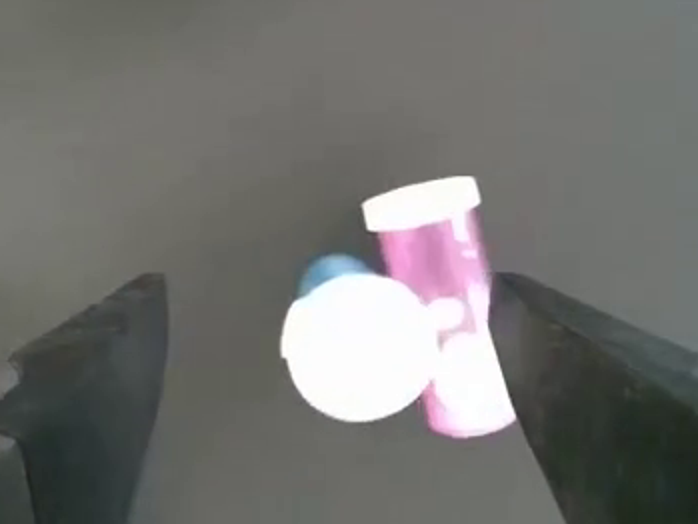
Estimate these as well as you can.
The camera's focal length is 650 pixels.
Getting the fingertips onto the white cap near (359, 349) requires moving 0.007 m right, 0.012 m down and 0.005 m forward.
